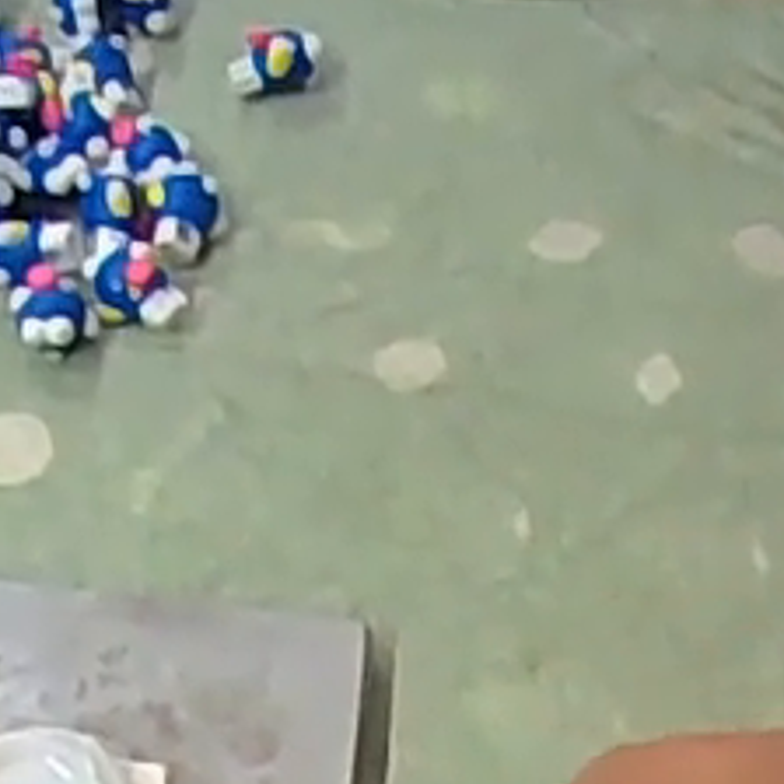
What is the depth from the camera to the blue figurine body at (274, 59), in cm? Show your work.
Edge pixels: (228, 66), (319, 65)
Actual span parallel to the image plane ≈ 2.1 cm
Apparent span = √((319 - 228)² + (66 - 65)²) = 91 px
Focal length ≈ 1970 px
Distance from the camera = focal length · actual span / apparent span = 1970 · 2.1 / 91 = 45.5 cm
